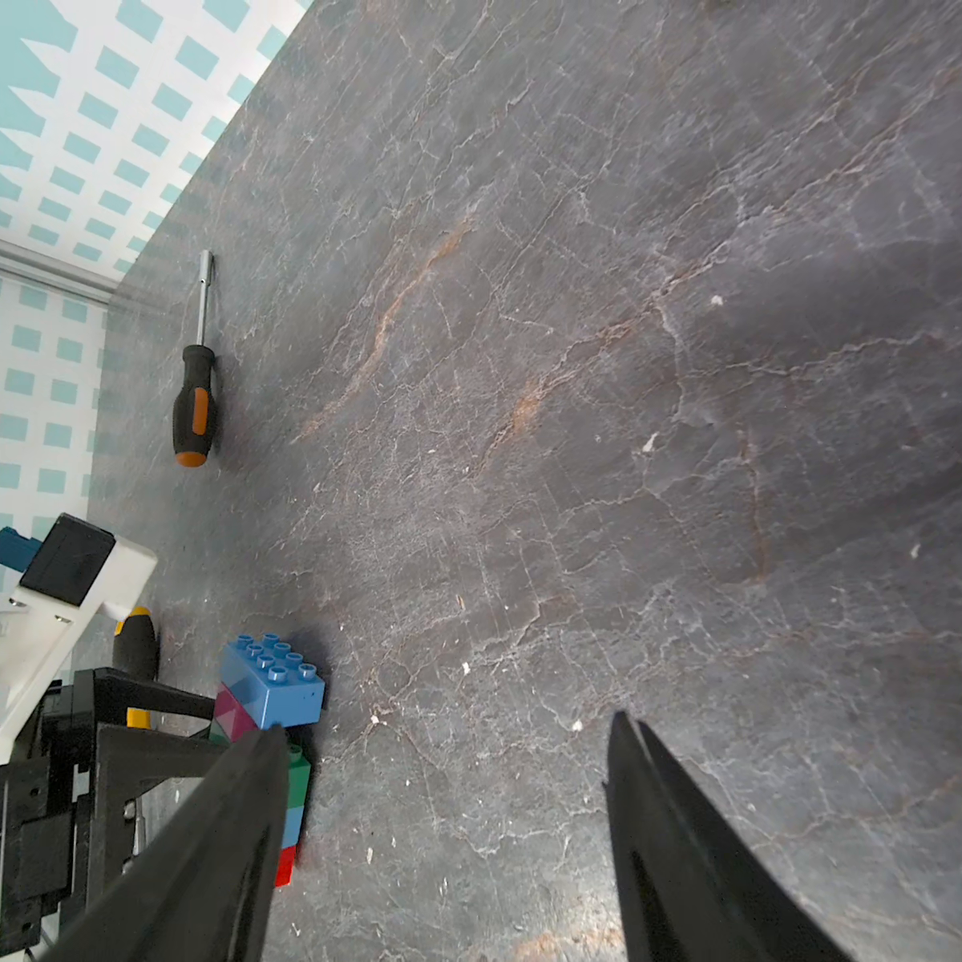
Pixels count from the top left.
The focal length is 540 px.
* **the screwdriver near (194, 402) depth along approach from fingertips (millimetres):** 341
* **the short blue brick near (268, 676) depth along approach from fingertips (millimetres):** 142
* **the short blue brick near (268, 676) horizontal side vs hand:** left
